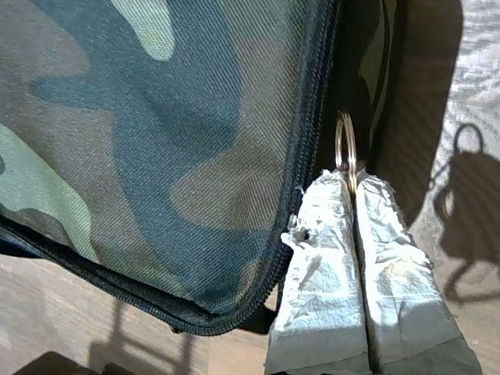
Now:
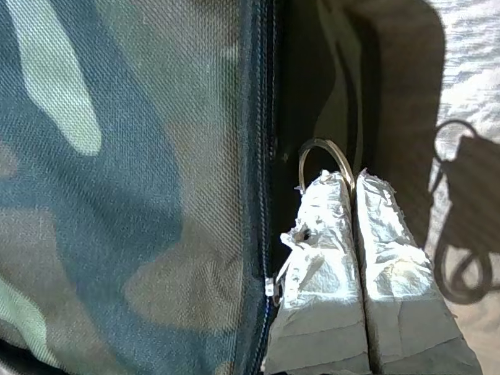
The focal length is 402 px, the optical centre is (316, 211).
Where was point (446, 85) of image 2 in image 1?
[464, 51]
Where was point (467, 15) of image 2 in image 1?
out of view
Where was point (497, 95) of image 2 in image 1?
out of view
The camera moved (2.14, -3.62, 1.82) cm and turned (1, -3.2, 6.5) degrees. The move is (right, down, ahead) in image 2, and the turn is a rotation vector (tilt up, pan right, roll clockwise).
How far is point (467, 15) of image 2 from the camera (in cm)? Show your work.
Same point in image 1: out of view, so can't triangulate
Estimated depth ≈ 22.5 cm
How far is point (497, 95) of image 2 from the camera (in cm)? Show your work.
Same point in image 1: out of view, so can't triangulate
Estimated depth ≈ 22.9 cm
